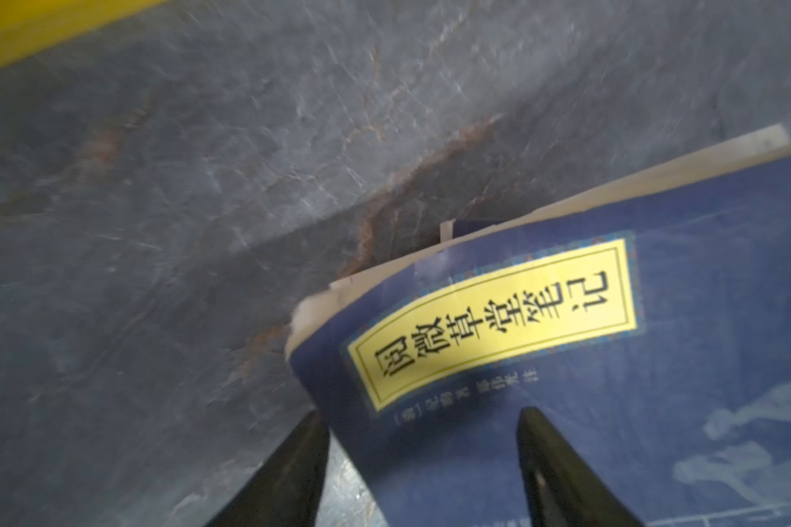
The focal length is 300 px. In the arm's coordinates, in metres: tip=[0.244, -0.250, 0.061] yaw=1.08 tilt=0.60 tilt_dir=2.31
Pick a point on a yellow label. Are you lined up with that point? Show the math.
Yellow label: pixel (560, 299)
Spot straight below the gripper: (410, 419)
Offset right in the image ≈ 0.043 m
Offset up in the image ≈ 0.039 m
Image right, in the arm's axes = (cos(yaw), sin(yaw)) = (cos(1.08), sin(1.08)) = (0.471, 0.882)
Image up, in the arm's axes = (-sin(yaw), cos(yaw)) = (-0.882, 0.471)
Move = offset right · image right + offset up · image up = 0.043 · (0.471, 0.882) + 0.039 · (-0.882, 0.471) = (-0.014, 0.056) m
Target = tip + move = (0.244, -0.250) + (-0.014, 0.056) = (0.230, -0.194) m
Length of the move = √((-0.014)² + 0.056²) = 0.058 m
Lined up (within 0.02 m)? 0.058 ≥ 0.02, so no
